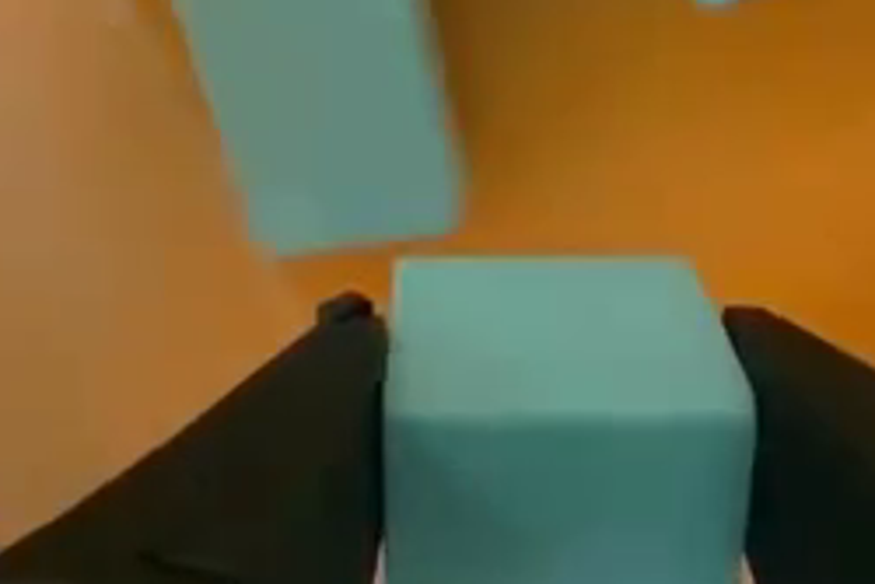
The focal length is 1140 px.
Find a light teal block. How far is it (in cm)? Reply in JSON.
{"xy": [565, 389], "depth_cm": 8.9}
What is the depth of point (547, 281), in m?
0.104
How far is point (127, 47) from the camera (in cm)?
15.8
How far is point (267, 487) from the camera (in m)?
0.069
